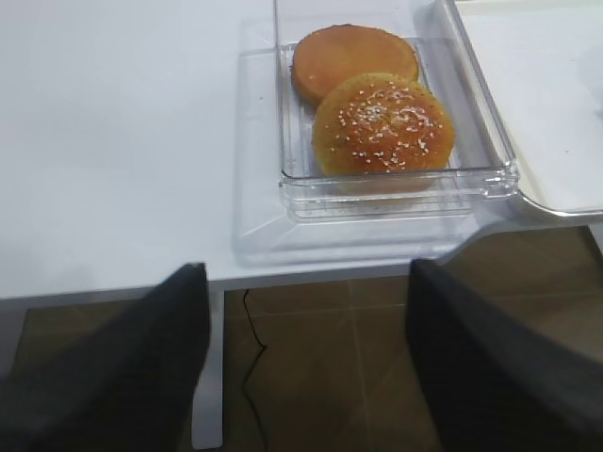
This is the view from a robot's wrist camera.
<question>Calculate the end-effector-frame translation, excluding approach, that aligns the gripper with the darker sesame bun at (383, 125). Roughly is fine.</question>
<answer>5 centimetres right / 1 centimetre up</answer>
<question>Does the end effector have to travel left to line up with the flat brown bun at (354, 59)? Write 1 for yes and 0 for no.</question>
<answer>0</answer>
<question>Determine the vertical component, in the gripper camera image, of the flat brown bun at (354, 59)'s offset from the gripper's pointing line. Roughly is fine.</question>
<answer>4 centimetres up</answer>
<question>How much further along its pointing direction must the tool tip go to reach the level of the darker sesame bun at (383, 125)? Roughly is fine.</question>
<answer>about 17 centimetres</answer>
